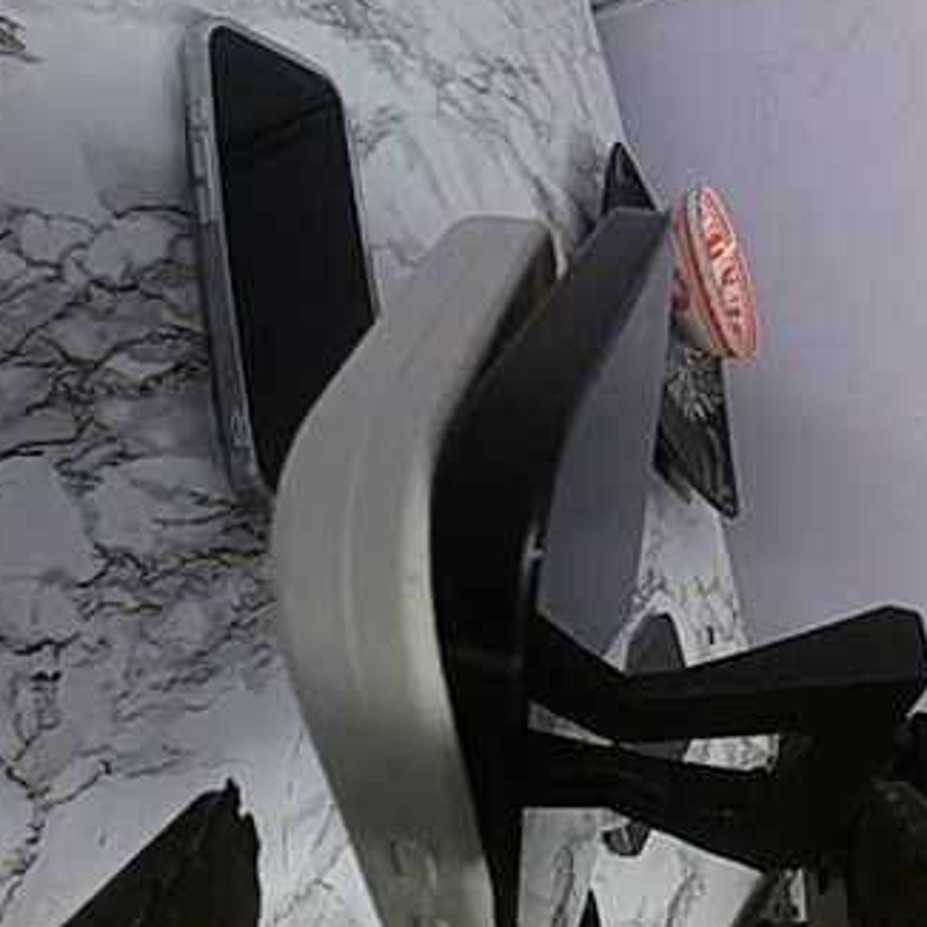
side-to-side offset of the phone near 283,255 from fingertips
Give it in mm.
My estimate is 79 mm to the left.
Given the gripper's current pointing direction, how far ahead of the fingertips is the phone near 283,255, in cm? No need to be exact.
20 cm ahead.
